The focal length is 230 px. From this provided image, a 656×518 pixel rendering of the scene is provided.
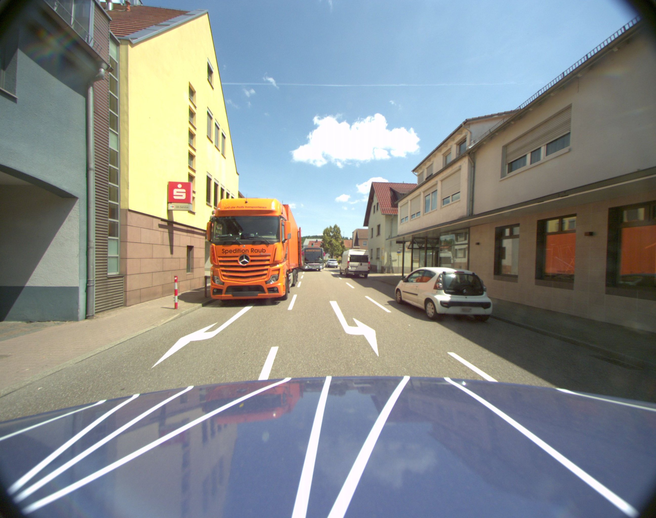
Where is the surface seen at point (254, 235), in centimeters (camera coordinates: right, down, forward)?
(-315, -111, 976)

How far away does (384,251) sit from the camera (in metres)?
26.0

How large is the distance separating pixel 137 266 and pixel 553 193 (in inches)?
524

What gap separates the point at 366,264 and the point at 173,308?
14581mm

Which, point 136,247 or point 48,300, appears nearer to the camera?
point 48,300

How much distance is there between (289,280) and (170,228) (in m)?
5.22

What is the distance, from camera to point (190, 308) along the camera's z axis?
7679mm

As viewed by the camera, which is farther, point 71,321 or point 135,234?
point 135,234

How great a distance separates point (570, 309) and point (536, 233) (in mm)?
2512

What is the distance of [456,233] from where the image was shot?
13379mm

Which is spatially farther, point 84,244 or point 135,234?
point 135,234

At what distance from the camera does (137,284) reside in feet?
24.4

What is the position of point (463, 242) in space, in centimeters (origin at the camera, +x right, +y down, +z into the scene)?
(681, -97, 1169)

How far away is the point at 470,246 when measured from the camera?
1096 centimetres

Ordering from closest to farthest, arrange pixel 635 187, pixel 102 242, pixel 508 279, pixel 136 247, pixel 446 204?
1. pixel 635 187
2. pixel 102 242
3. pixel 136 247
4. pixel 508 279
5. pixel 446 204

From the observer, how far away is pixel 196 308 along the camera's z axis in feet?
25.2

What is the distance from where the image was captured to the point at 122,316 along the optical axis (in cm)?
655

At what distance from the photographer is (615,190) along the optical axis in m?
4.62

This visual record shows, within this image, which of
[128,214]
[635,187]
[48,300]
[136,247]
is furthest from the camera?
[136,247]

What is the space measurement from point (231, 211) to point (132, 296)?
159 inches

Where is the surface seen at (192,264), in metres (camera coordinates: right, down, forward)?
(-6.53, 0.13, 11.03)

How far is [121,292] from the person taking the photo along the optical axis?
687 centimetres

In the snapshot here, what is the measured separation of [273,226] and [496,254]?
9250mm
